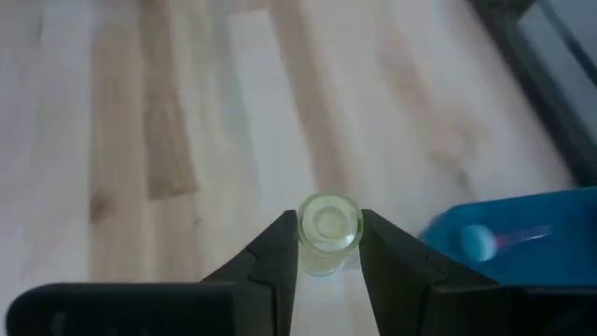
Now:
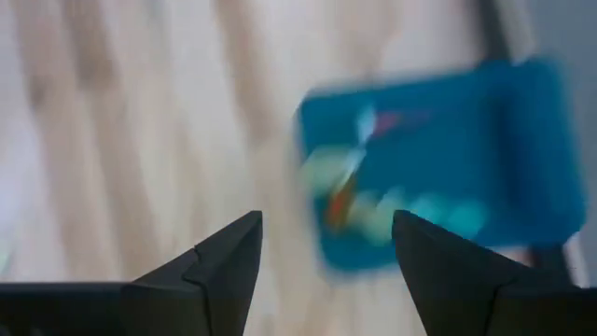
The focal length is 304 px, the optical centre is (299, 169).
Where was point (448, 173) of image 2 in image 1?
hidden
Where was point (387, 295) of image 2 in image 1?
out of view
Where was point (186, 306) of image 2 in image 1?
on the gripper
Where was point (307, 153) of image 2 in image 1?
hidden
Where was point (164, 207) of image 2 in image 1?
out of view
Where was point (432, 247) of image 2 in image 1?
on the gripper
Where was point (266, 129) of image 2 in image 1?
hidden
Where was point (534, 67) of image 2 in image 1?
out of view
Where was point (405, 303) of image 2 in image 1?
out of view
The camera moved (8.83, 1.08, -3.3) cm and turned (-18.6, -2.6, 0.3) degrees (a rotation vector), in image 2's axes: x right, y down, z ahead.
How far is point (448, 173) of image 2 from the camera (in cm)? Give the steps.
Match in image 1: hidden, so can't triangulate
Estimated depth ≈ 26.9 cm
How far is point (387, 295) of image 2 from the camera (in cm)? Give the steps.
Match in image 1: out of view, so can't triangulate
Estimated depth ≈ 26.5 cm
